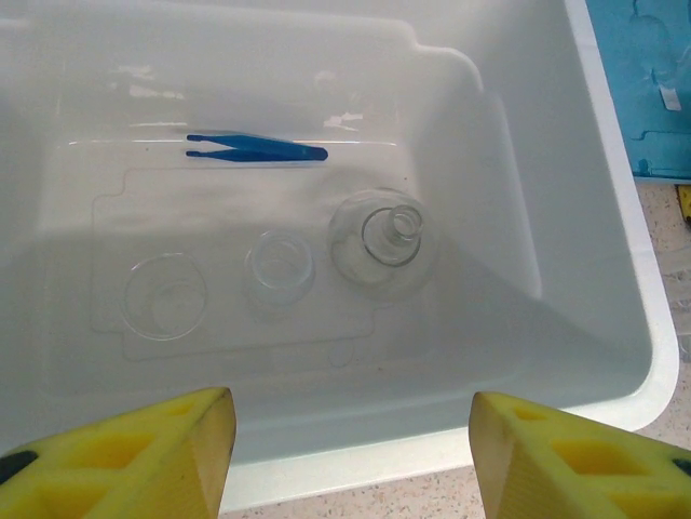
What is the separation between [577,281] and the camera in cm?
20.0

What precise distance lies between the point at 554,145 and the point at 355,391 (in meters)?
0.205

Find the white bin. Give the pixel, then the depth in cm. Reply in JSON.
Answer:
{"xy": [605, 249], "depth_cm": 18.5}

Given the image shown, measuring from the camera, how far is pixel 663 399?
0.160 m

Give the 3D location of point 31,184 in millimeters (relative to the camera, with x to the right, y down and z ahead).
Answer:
(-219, -52, 290)

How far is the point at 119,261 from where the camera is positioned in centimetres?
29.1

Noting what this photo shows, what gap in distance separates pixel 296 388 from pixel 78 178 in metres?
0.215

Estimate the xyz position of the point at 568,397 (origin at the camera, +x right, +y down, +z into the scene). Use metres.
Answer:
(0.089, 0.055, 0.166)

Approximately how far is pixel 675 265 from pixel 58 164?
0.532m

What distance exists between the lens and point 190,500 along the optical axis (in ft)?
0.231

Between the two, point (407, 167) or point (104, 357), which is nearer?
point (104, 357)

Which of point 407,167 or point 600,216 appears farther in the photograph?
point 407,167

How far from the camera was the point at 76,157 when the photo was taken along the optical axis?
30.0 cm

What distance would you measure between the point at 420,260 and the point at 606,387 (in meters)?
0.148

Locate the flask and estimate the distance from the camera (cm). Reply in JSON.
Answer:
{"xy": [380, 236], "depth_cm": 26.5}

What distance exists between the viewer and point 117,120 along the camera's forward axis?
0.295 metres

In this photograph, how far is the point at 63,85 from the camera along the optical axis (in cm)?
24.9

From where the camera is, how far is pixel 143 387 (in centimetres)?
27.6

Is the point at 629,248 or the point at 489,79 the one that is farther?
the point at 489,79
